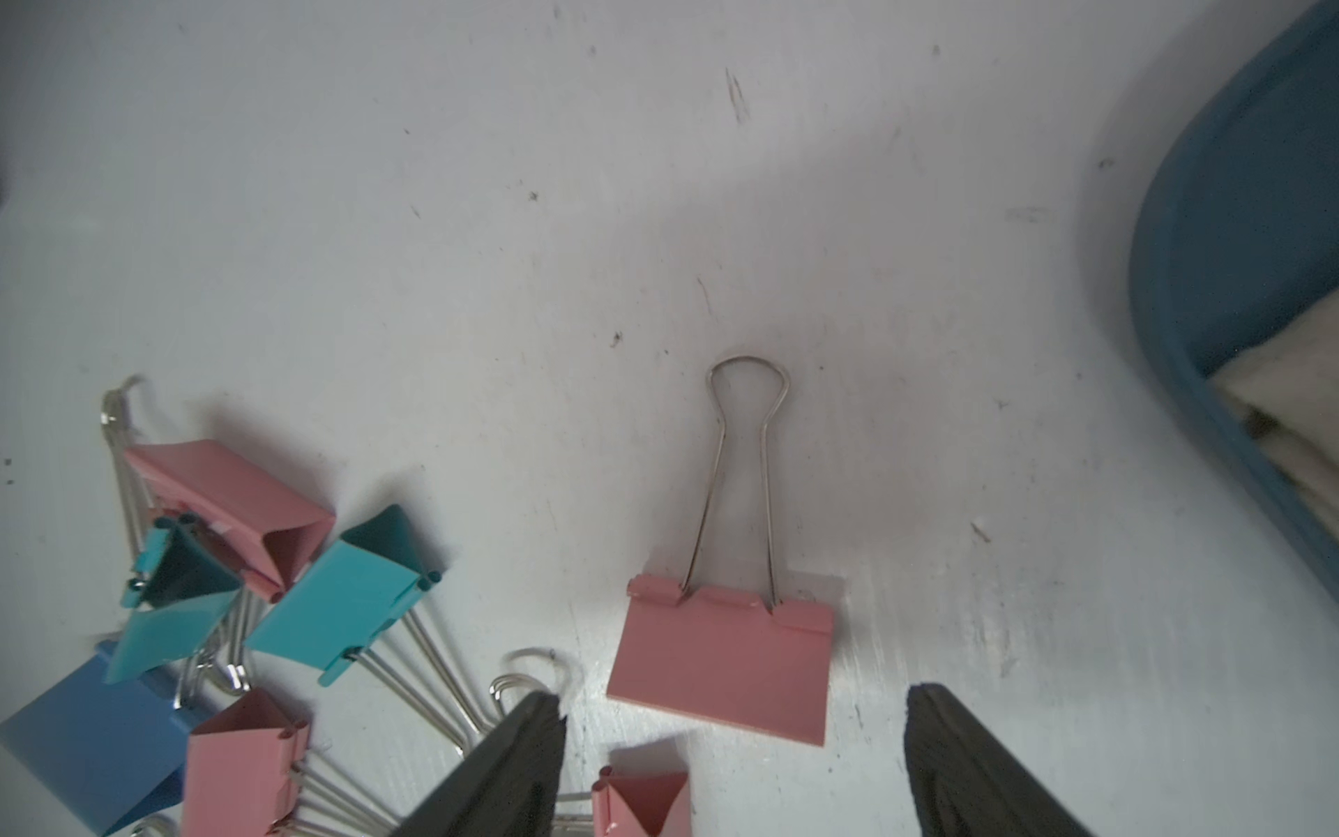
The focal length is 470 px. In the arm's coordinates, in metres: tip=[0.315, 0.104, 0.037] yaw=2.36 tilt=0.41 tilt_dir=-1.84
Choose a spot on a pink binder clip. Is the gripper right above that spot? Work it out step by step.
Pink binder clip: pixel (722, 658)
Spot straight below the gripper: (725, 677)
Error right in the image ≈ -0.001 m
Error up in the image ≈ 0.003 m
Image right, in the arm's axes = (cos(yaw), sin(yaw)) = (cos(2.36), sin(2.36)) = (-0.710, 0.704)
Image up, in the arm's axes = (-sin(yaw), cos(yaw)) = (-0.704, -0.710)
Move = error right × image right + error up × image up = -0.001 × (-0.710, 0.704) + 0.003 × (-0.704, -0.710) = (-0.001, -0.003) m
Goal = tip + move = (0.315, 0.104) + (-0.001, -0.003) = (0.314, 0.101) m
Distance to move = √((-0.001)² + (-0.003)²) = 0.003 m
Lined up (within 0.02 m)? 0.003 < 0.02, so yes
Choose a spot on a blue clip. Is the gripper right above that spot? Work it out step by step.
Blue clip: pixel (365, 582)
Spot straight below the gripper: (725, 677)
Error right in the image ≈ -0.097 m
Error up in the image ≈ 0.011 m
Image right, in the arm's axes = (cos(yaw), sin(yaw)) = (cos(2.36), sin(2.36)) = (-0.710, 0.704)
Image up, in the arm's axes = (-sin(yaw), cos(yaw)) = (-0.704, -0.710)
Move = error right × image right + error up × image up = -0.097 × (-0.710, 0.704) + 0.011 × (-0.704, -0.710) = (0.061, -0.076) m
Goal = tip + move = (0.315, 0.104) + (0.061, -0.076) = (0.376, 0.028) m
Distance to move = √(0.061² + (-0.076)²) = 0.097 m
Lined up (within 0.02 m)? 0.097 ≥ 0.02, so no
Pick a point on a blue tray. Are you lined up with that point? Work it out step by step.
Blue tray: pixel (1234, 259)
Spot straight below the gripper: (725, 677)
Error right in the image ≈ 0.094 m
Error up in the image ≈ 0.083 m
Image right, in the arm's axes = (cos(yaw), sin(yaw)) = (cos(2.36), sin(2.36)) = (-0.710, 0.704)
Image up, in the arm's axes = (-sin(yaw), cos(yaw)) = (-0.704, -0.710)
Move = error right × image right + error up × image up = 0.094 × (-0.710, 0.704) + 0.083 × (-0.704, -0.710) = (-0.125, 0.007) m
Goal = tip + move = (0.315, 0.104) + (-0.125, 0.007) = (0.190, 0.111) m
Distance to move = √((-0.125)² + 0.007²) = 0.125 m
Lined up (within 0.02 m)? 0.125 ≥ 0.02, so no
